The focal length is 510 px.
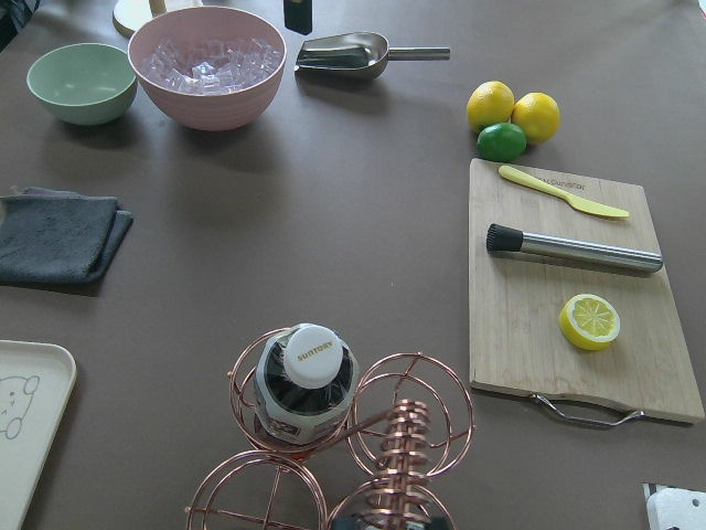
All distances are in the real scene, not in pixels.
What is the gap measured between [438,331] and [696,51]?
827mm

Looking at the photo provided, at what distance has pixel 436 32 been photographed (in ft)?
2.962

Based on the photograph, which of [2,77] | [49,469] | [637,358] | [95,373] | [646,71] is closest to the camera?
[49,469]

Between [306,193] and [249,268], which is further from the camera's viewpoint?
[306,193]

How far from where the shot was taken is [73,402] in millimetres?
475

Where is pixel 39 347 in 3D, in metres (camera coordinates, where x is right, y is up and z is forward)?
(-0.304, -0.077, 0.495)

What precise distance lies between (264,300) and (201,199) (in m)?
0.167

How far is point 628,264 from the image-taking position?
23.45 inches

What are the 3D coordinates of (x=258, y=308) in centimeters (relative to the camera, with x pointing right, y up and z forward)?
(-10.2, -4.3, 55.0)

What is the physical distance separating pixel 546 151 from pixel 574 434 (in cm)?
41.4

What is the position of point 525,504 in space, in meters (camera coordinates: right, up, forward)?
(0.155, -0.213, 0.462)

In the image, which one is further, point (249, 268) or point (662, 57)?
point (662, 57)

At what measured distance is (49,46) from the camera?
2.542ft

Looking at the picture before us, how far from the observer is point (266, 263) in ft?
1.920

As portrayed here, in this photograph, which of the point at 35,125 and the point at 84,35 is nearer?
the point at 35,125

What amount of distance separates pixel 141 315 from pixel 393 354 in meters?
0.264

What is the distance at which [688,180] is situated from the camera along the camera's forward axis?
29.02 inches

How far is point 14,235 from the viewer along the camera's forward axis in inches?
22.22

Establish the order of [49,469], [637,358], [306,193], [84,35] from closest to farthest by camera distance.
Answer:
[49,469], [637,358], [306,193], [84,35]

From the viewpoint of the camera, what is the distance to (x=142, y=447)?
0.458m

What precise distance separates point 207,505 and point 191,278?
0.236 m

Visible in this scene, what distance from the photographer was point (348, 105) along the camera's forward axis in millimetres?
762

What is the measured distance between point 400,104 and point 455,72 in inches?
5.22
